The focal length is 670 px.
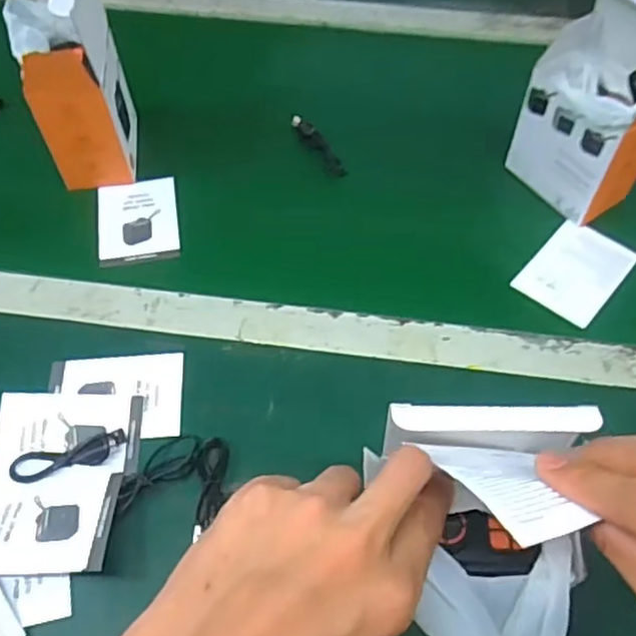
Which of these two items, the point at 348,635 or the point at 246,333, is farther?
the point at 246,333

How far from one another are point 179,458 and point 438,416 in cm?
22.7

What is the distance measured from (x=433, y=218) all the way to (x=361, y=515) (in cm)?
41.3

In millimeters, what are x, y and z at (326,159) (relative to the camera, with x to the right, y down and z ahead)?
(8, -153, 648)

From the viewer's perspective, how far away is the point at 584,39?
1.848 feet

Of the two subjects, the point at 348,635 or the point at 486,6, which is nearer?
the point at 348,635

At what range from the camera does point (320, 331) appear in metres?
0.530

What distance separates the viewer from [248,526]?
0.254 m

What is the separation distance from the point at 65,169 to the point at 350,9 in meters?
0.380

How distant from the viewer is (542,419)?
1.004ft

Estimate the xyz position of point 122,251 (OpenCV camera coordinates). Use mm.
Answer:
(-172, -58, 591)

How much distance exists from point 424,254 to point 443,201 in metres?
0.055

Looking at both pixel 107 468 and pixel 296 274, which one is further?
pixel 296 274

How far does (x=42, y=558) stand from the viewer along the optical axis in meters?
0.421

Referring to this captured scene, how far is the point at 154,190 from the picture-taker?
63.1cm

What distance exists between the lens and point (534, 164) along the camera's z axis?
24.02 inches

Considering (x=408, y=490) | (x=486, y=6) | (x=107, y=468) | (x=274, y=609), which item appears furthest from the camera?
(x=486, y=6)

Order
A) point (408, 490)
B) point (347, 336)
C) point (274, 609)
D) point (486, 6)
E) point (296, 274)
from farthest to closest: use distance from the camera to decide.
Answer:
point (486, 6)
point (296, 274)
point (347, 336)
point (408, 490)
point (274, 609)

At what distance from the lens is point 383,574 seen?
0.249 m

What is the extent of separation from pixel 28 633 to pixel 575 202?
1.756 ft

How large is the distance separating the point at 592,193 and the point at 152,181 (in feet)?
1.310

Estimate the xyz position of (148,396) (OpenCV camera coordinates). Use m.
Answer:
(-0.127, 0.059, 0.501)

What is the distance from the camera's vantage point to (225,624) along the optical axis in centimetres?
24.1
